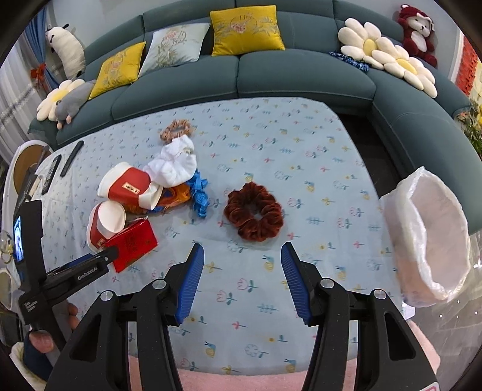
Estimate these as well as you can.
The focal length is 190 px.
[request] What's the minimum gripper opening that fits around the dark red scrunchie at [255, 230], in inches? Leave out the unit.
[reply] 2.5
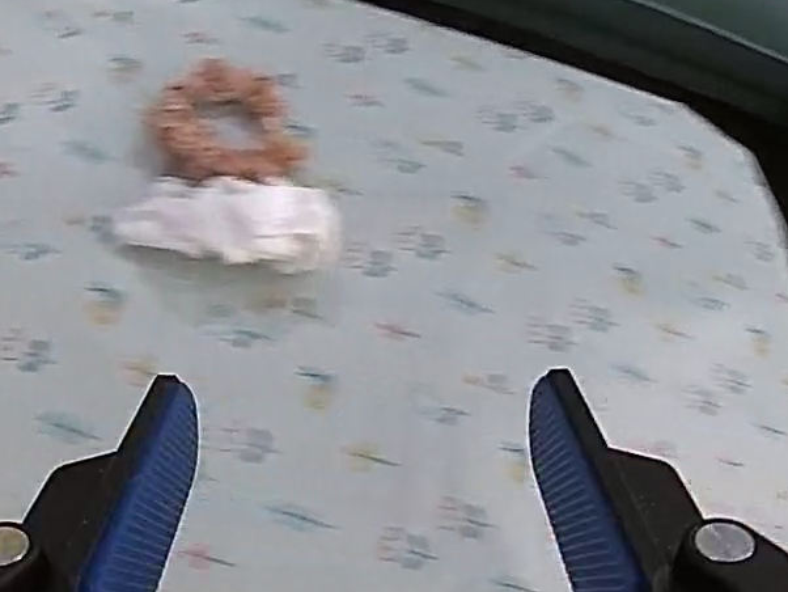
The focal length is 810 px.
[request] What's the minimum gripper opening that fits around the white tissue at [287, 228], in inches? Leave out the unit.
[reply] 1.4
